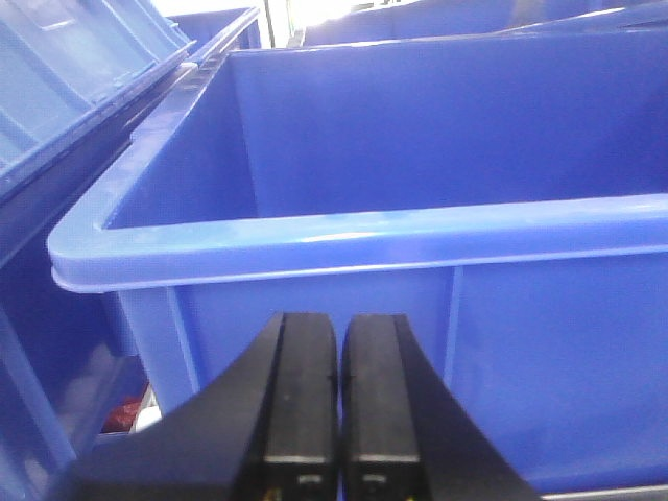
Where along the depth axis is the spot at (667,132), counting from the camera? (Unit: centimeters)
50.4 centimeters
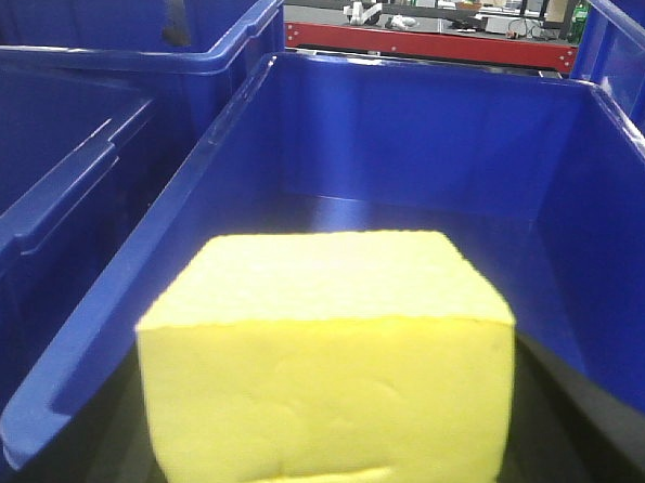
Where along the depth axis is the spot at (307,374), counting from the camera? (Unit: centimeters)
7.6 centimeters
